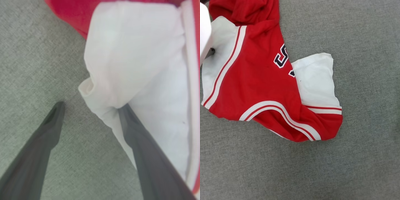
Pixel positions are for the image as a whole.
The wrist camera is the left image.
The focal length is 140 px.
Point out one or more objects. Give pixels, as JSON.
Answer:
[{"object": "white sleeve", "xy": [136, 55]}]

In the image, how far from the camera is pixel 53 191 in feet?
0.351

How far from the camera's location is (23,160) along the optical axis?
0.061 m

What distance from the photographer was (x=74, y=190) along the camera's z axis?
4.23 inches

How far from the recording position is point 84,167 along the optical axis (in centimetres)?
10.3

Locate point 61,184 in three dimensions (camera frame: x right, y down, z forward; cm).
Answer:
(-3.0, 6.6, 10.6)

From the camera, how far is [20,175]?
2.21 inches

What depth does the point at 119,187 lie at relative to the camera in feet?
0.350

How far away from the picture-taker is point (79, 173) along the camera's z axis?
0.341ft

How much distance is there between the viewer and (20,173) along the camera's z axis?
0.057 meters
